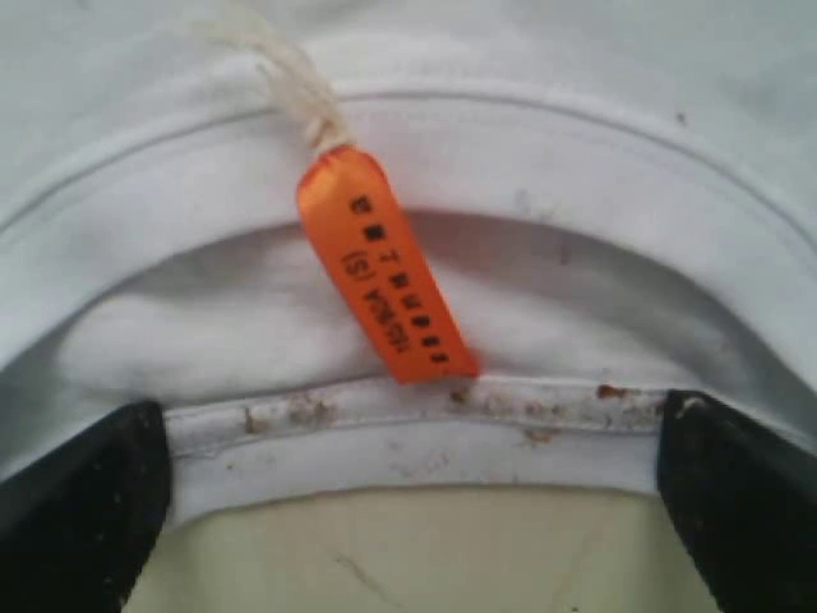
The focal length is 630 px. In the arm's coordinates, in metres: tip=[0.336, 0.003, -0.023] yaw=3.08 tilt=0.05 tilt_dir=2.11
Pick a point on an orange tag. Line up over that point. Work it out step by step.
Orange tag: pixel (355, 224)
Going straight down, the gripper lands at: (414, 445)
Error right in the picture: about -0.009 m
Error up in the picture: about 0.050 m
Picture right, in the arm's axes = (cos(yaw), sin(yaw)) = (cos(3.08), sin(3.08)) = (-0.998, 0.062)
Picture up, in the arm's axes = (-sin(yaw), cos(yaw)) = (-0.062, -0.998)
Move = error right * picture right + error up * picture up = -0.009 * (-0.998, 0.062) + 0.050 * (-0.062, -0.998) = (0.006, -0.050) m
Target = tip + move = (0.336, 0.003) + (0.006, -0.050) = (0.342, -0.047) m
Distance to move = sqrt(0.006^2 + (-0.050)^2) = 0.050 m
Lined up to begin with (within 0.02 m)? 0.050 >= 0.02, so no
